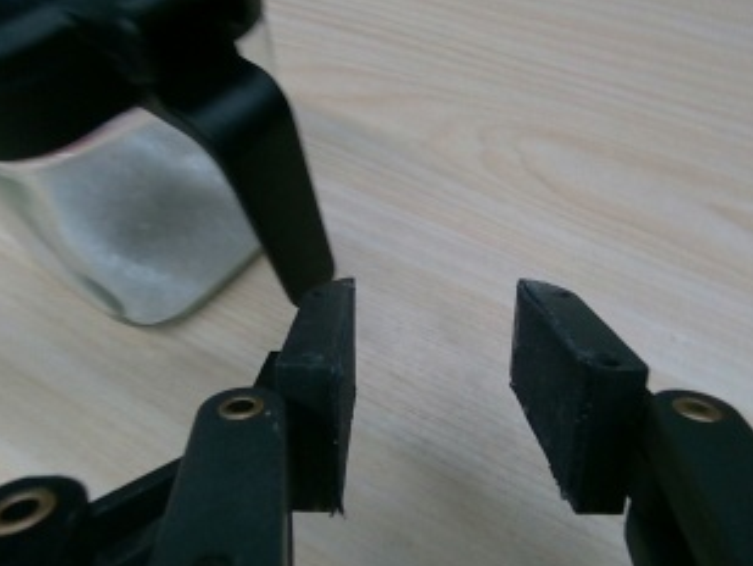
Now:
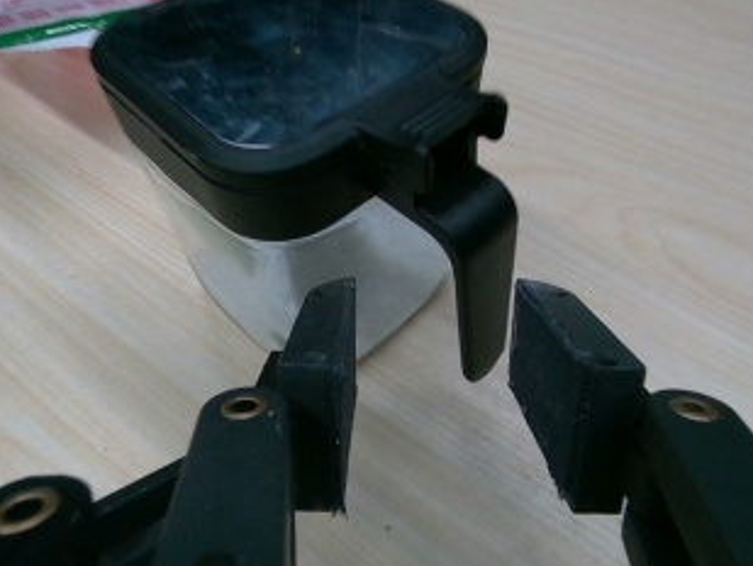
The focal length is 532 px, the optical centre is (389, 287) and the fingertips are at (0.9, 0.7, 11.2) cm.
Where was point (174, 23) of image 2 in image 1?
out of view
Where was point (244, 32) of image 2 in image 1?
out of view
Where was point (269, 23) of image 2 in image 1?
out of view
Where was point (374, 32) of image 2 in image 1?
out of view
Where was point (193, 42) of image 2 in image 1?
out of view
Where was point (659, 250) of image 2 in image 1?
[518, 165]
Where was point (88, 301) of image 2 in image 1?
out of view
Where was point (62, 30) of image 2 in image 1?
out of view
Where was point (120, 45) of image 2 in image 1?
out of view
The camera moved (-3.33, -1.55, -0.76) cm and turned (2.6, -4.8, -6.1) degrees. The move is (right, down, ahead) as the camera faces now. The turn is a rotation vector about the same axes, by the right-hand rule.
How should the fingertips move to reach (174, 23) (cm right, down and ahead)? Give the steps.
Match in image 1: out of view, so can't triangulate
Estimated depth ~ 12.5 cm
Right of the camera = (x - centre x) * depth / focal length = (174 - 389) * 12.5 / 532 = -5.1 cm
Down from the camera = (y - centre y) * depth / focal length = (23 - 287) * 12.5 / 532 = -6.2 cm
From the fingertips = (right, down, depth) - fingertips = (-5.1, -6.2, 12.5) - (0.9, 0.7, 11.2) = (-6.0, -6.9, 1.3) cm
Is that point where the fingertips would close? no
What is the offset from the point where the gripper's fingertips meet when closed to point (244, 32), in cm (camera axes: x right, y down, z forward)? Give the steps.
Match in image 1: out of view, so can't triangulate
Estimated depth ~ 12.2 cm
Right of the camera = (x - centre x) * depth / focal length = (244 - 389) * 12.2 / 532 = -3.3 cm
Down from the camera = (y - centre y) * depth / focal length = (32 - 287) * 12.2 / 532 = -5.8 cm
From the fingertips = (right, down, depth) - fingertips = (-3.3, -5.8, 12.2) - (0.9, 0.7, 11.2) = (-4.2, -6.5, 1.0) cm
Is that point where the fingertips would close? no
